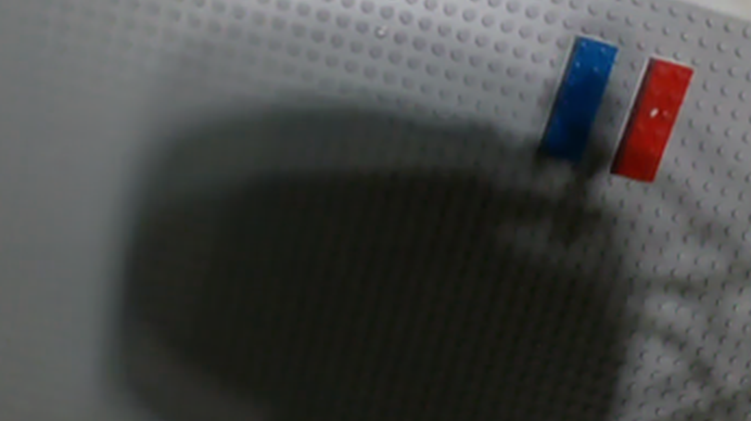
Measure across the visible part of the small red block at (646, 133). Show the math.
True size ≈ 4.7 cm
Endpoints: (631, 176), (673, 64)
Size in pixels = sqrt((673 - 631)^2 + (176 - 64)^2) = 120 px
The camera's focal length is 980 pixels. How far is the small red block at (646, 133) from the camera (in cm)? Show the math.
Depth = focal length * true size / size in pixels = 980 * 4.7 / 120 = 38.4 cm
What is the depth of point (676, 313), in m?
0.433
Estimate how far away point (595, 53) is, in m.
0.394
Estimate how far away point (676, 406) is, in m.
0.446
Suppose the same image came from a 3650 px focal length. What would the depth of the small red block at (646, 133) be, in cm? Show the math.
Depth = focal length * true size / size in pixels = 3650 * 4.7 / 120 = 143.0 cm
